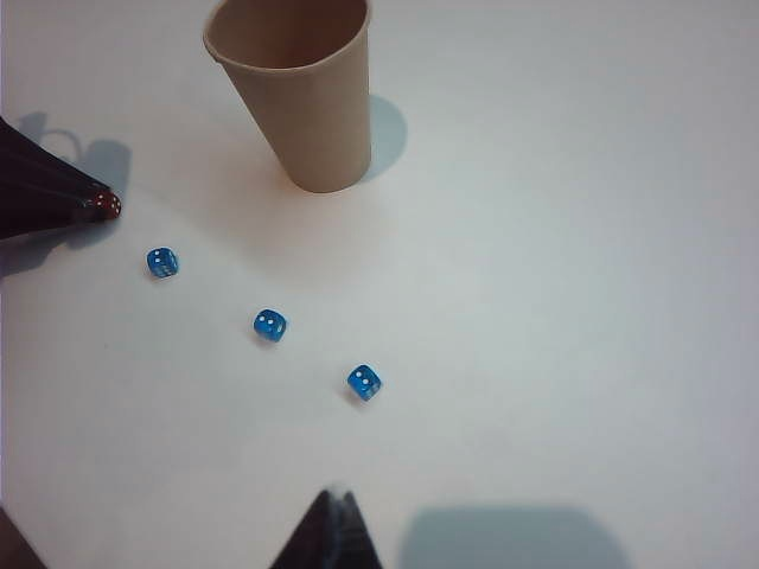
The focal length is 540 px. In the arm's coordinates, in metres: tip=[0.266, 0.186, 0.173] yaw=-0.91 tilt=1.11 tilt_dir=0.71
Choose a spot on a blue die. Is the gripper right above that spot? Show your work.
Blue die: at (364, 382)
Spot straight below the gripper: (396, 563)
Offset right in the image ~ -0.015 m
Offset up in the image ~ 0.071 m
Image right, in the arm's axes = (cos(yaw), sin(yaw)) = (cos(-0.91), sin(-0.91)) = (0.614, -0.790)
Image up, in the arm's axes = (-sin(yaw), cos(yaw)) = (0.790, 0.614)
Move = offset right * image right + offset up * image up = -0.015 * (0.614, -0.790) + 0.071 * (0.790, 0.614) = (0.047, 0.055) m
New position = tip + move = (0.266, 0.186) + (0.047, 0.055) = (0.313, 0.241) m
Distance to move = sqrt(0.047**2 + 0.055**2) = 0.072 m
Lined up (within 0.02 m)? 0.072 >= 0.02, so no
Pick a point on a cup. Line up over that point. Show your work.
Cup: at (310, 119)
Spot straight below the gripper: (396, 563)
Offset right in the image ~ -0.038 m
Offset up in the image ~ 0.180 m
Image right, in the arm's axes = (cos(yaw), sin(yaw)) = (cos(-0.91), sin(-0.91)) = (0.614, -0.790)
Image up, in the arm's axes = (-sin(yaw), cos(yaw)) = (0.790, 0.614)
Move = offset right * image right + offset up * image up = -0.038 * (0.614, -0.790) + 0.180 * (0.790, 0.614) = (0.119, 0.141) m
New position = tip + move = (0.266, 0.186) + (0.119, 0.141) = (0.385, 0.327) m
Distance to move = sqrt(0.119**2 + 0.141**2) = 0.185 m
Already lined up (within 0.02 m)? 0.185 >= 0.02, so no
